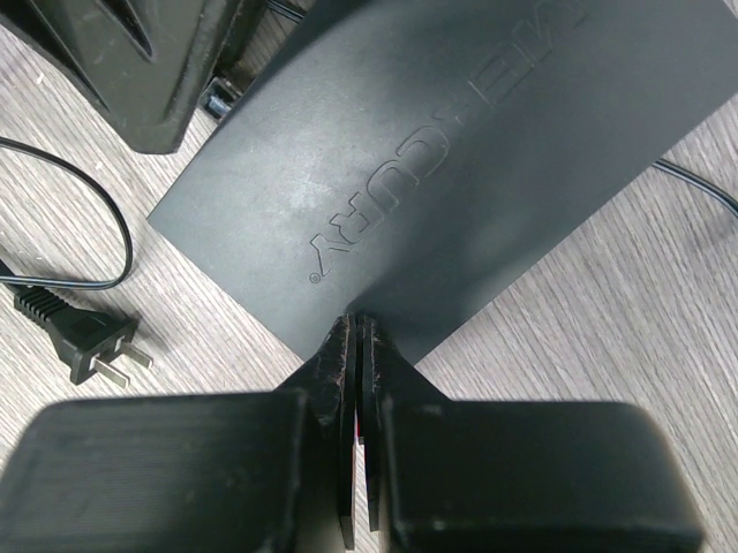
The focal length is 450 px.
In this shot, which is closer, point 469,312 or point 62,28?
point 62,28

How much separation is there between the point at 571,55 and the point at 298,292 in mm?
104

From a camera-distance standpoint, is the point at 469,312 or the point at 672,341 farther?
the point at 672,341

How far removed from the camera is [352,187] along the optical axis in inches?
5.36

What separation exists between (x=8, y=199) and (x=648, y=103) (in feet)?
0.736

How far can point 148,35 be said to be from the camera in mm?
91

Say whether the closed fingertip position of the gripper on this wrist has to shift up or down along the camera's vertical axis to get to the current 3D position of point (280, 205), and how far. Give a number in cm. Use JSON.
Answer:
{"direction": "up", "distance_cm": 4.0}

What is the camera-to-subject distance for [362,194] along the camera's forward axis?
0.448 feet

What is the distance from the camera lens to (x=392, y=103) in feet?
0.415

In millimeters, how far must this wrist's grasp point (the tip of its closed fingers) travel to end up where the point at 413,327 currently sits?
17

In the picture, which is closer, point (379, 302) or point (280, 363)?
point (379, 302)

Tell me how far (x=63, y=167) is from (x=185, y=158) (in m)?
0.047

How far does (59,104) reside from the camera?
0.533 ft

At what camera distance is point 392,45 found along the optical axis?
4.79 inches

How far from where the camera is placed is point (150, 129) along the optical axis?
0.114 meters

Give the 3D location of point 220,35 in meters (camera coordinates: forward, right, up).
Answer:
(0.088, -0.029, 0.047)

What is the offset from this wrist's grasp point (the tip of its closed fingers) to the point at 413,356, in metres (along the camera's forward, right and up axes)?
(0.004, 0.017, -0.009)

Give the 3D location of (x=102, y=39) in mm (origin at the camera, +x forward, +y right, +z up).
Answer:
(94, -56, 50)

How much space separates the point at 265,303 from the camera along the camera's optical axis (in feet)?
0.493

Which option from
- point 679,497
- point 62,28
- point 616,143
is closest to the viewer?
point 679,497

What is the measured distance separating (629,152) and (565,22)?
0.039 metres

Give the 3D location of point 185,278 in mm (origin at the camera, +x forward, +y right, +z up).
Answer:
(180, -74, -1)

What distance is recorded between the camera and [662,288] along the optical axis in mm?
165

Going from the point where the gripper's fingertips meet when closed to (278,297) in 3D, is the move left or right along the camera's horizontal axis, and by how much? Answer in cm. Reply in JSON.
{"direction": "left", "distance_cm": 2.8}

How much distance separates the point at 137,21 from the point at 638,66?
4.72 inches

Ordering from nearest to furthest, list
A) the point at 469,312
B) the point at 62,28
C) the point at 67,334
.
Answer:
the point at 62,28, the point at 469,312, the point at 67,334

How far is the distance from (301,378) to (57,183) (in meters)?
0.144
